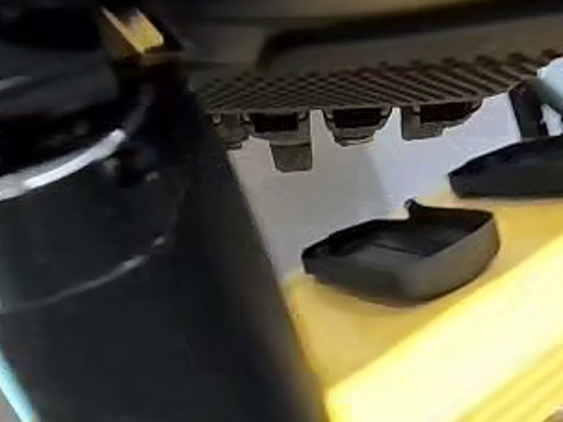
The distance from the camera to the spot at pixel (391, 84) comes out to 73 mm.
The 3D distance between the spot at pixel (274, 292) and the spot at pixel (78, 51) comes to 36 mm.
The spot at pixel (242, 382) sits 67 mm from the camera.
